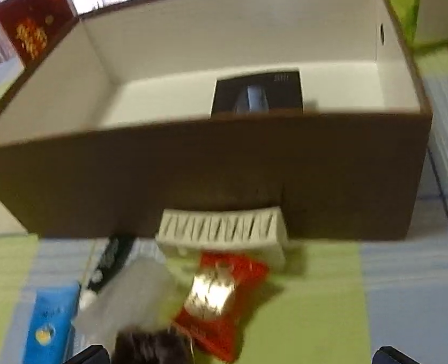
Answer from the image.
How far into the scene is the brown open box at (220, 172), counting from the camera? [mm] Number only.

248

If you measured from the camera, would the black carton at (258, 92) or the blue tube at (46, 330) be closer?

blue tube

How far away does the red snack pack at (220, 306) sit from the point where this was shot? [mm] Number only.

239

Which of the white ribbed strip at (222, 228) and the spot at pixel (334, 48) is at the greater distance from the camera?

spot at pixel (334, 48)

